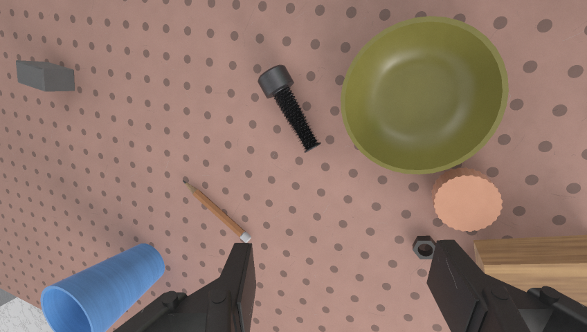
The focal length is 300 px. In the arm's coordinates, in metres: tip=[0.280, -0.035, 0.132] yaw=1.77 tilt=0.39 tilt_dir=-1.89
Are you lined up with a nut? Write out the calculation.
Nut: pixel (423, 253)
Spot straight below the gripper: (373, 174)
Gap right in the picture ≈ 0.042 m
Gap up in the picture ≈ -0.060 m
Picture right, in the arm's axes = (cos(yaw), sin(yaw)) = (cos(1.77), sin(1.77)) = (-0.198, 0.980)
Picture up, in the arm's axes = (-sin(yaw), cos(yaw)) = (-0.980, -0.198)
Move = gap right * picture right + gap up * picture up = 0.042 * (-0.198, 0.980) + (-0.060) * (-0.980, -0.198) = (0.050, 0.053) m
New position = tip + move = (0.280, -0.035) + (0.050, 0.053) = (0.330, 0.018) m
Distance to move = sqrt(0.050^2 + 0.053^2) = 0.073 m
Lined up (within 0.02 m)? 0.073 >= 0.02, so no
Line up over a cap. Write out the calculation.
Cap: pixel (466, 199)
Spot straight below the gripper: (373, 174)
Gap right in the picture ≈ 0.063 m
Gap up in the picture ≈ -0.007 m
Picture right, in the arm's axes = (cos(yaw), sin(yaw)) = (cos(1.77), sin(1.77)) = (-0.198, 0.980)
Picture up, in the arm's axes = (-sin(yaw), cos(yaw)) = (-0.980, -0.198)
Move = gap right * picture right + gap up * picture up = 0.063 * (-0.198, 0.980) + (-0.007) * (-0.980, -0.198) = (-0.006, 0.063) m
New position = tip + move = (0.280, -0.035) + (-0.006, 0.063) = (0.274, 0.028) m
Distance to move = sqrt((-0.006)^2 + 0.063^2) = 0.063 m
Already lined up (within 0.02 m)? 0.063 >= 0.02, so no
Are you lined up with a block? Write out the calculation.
Block: pixel (537, 263)
Spot straight below the gripper: (373, 174)
Gap right in the picture ≈ 0.103 m
Gap up in the picture ≈ -0.038 m
Picture right, in the arm's axes = (cos(yaw), sin(yaw)) = (cos(1.77), sin(1.77)) = (-0.198, 0.980)
Picture up, in the arm's axes = (-sin(yaw), cos(yaw)) = (-0.980, -0.198)
Move = gap right * picture right + gap up * picture up = 0.103 * (-0.198, 0.980) + (-0.038) * (-0.980, -0.198) = (0.017, 0.108) m
New position = tip + move = (0.280, -0.035) + (0.017, 0.108) = (0.297, 0.073) m
Distance to move = sqrt(0.017^2 + 0.108^2) = 0.109 m
Lined up (within 0.02 m)? 0.109 >= 0.02, so no
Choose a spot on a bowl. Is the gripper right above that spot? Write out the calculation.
Bowl: pixel (424, 95)
Spot straight below the gripper: (373, 174)
Gap right in the picture ≈ 0.032 m
Gap up in the picture ≈ 0.062 m
Picture right, in the arm's axes = (cos(yaw), sin(yaw)) = (cos(1.77), sin(1.77)) = (-0.198, 0.980)
Picture up, in the arm's axes = (-sin(yaw), cos(yaw)) = (-0.980, -0.198)
Move = gap right * picture right + gap up * picture up = 0.032 * (-0.198, 0.980) + 0.062 * (-0.980, -0.198) = (-0.067, 0.019) m
New position = tip + move = (0.280, -0.035) + (-0.067, 0.019) = (0.213, -0.016) m
Distance to move = sqrt((-0.067)^2 + 0.019^2) = 0.070 m
Lined up (within 0.02 m)? 0.070 >= 0.02, so no
